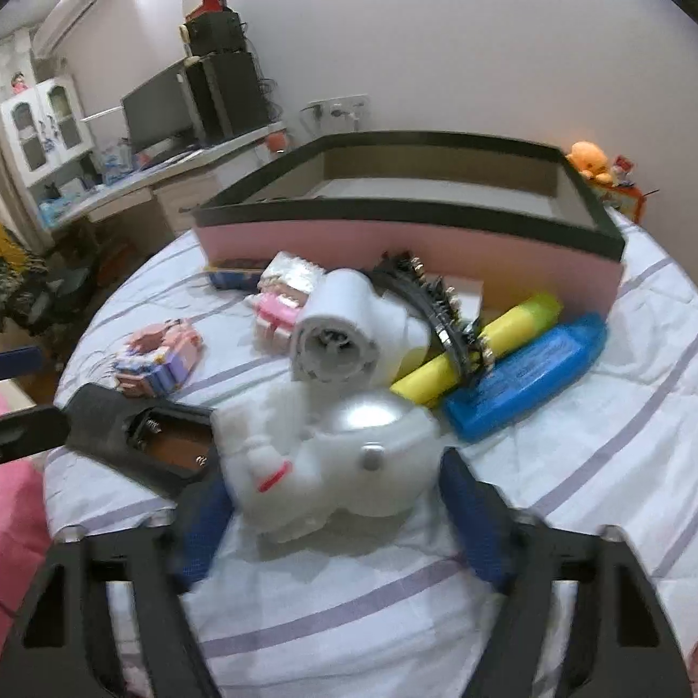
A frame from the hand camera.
For the white toy located at (x=303, y=456), the width is 4.2 cm.
Of the white toy located at (x=303, y=456) and the yellow marker, the one with the larger depth is the yellow marker.
